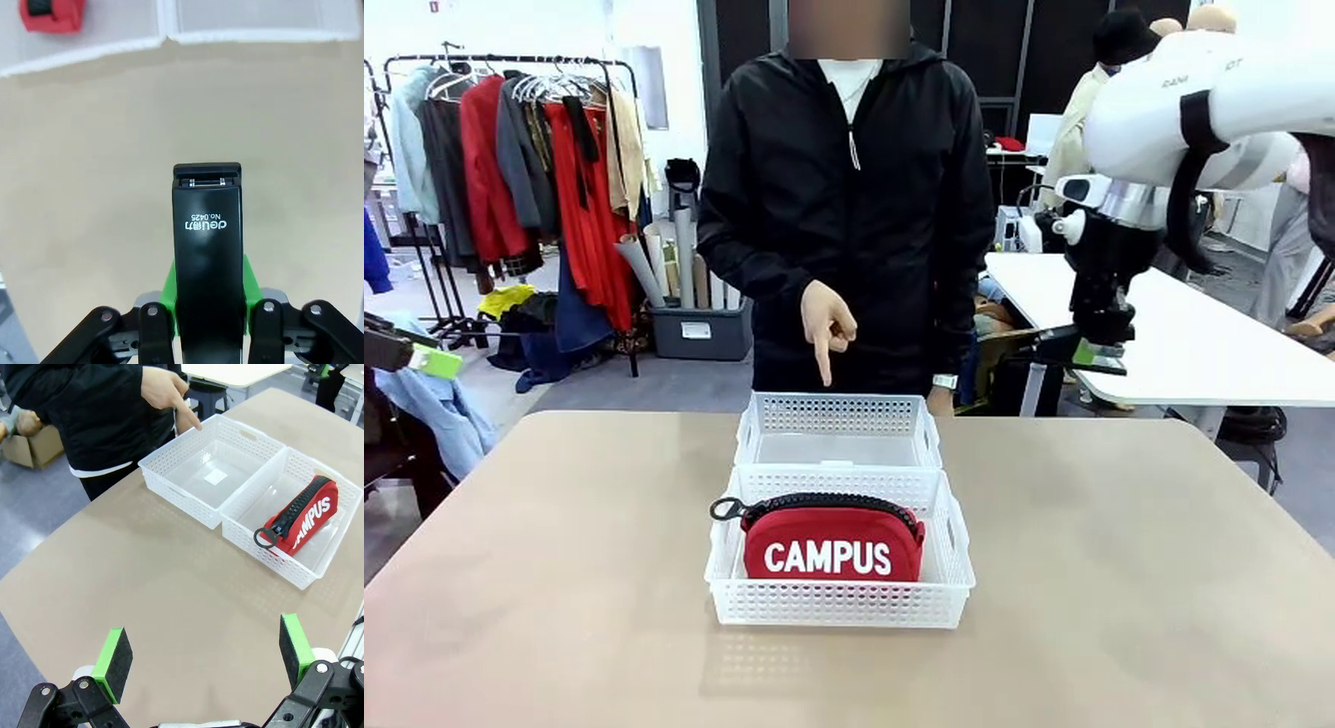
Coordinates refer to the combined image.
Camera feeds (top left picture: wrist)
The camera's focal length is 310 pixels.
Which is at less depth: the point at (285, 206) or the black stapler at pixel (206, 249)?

the black stapler at pixel (206, 249)

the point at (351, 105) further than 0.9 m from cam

nope

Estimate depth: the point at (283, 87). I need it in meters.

0.361 m

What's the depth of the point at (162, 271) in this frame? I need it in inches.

16.6 in

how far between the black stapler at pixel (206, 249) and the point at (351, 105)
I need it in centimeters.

35.9 cm

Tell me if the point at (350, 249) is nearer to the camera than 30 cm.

nope

